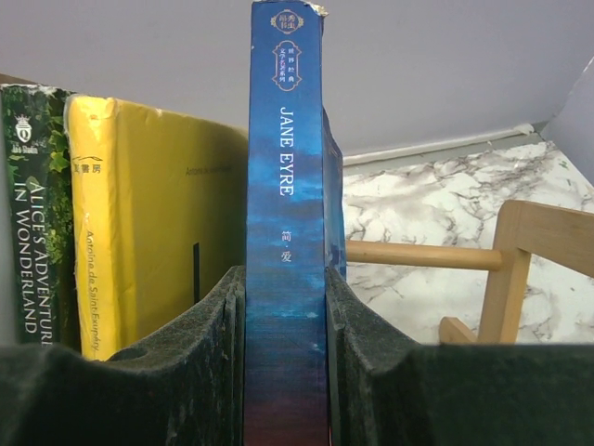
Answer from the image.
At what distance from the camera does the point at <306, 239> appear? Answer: 120 mm
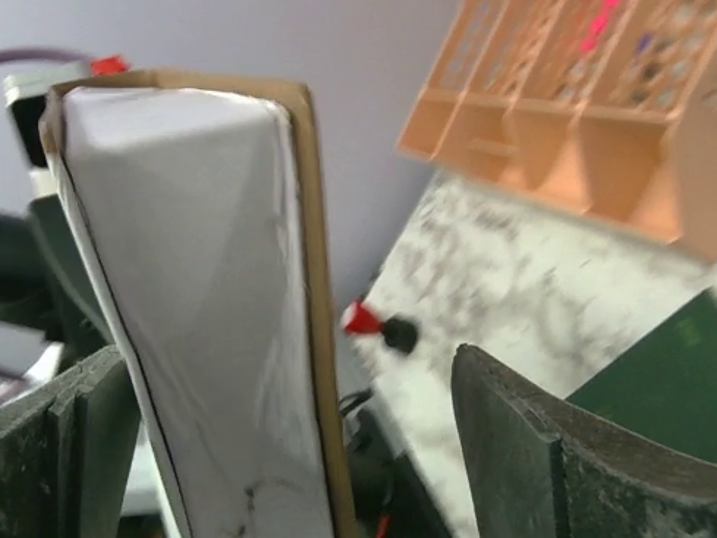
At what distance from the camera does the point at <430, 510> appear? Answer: 563 mm
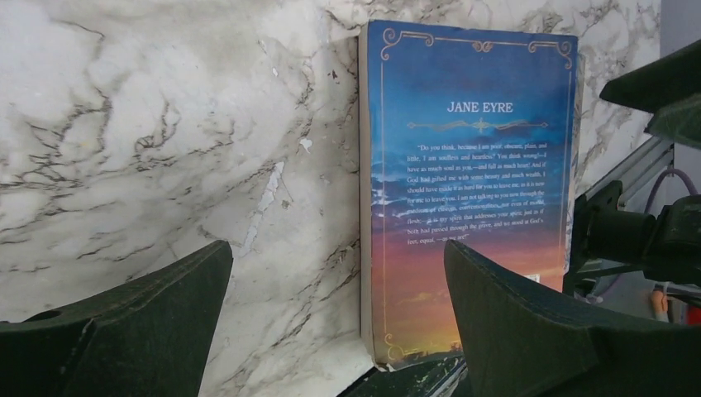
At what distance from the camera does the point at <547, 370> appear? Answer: 72 mm
